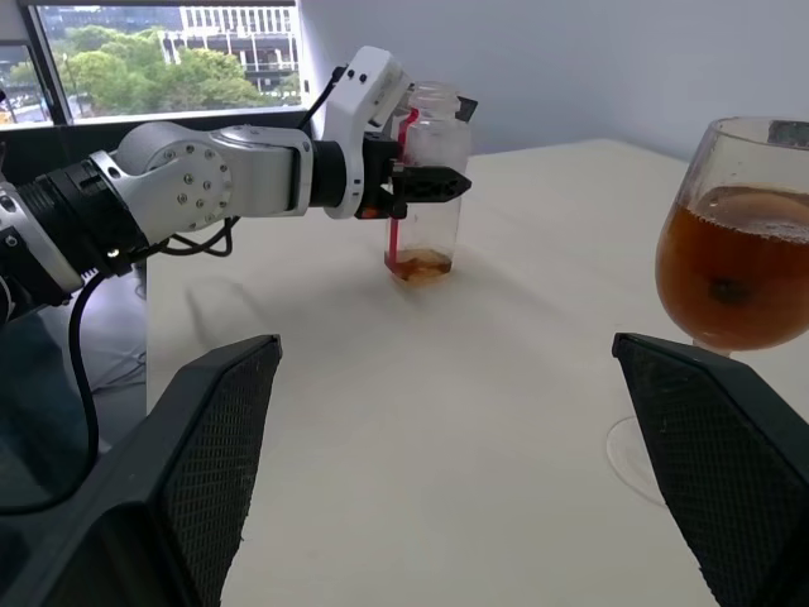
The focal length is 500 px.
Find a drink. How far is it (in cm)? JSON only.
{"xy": [417, 266], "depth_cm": 44.2}
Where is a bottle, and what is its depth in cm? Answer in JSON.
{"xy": [434, 138], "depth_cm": 38.2}
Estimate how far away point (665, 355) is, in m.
0.084
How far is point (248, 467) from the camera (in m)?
0.082
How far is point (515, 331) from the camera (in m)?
0.373
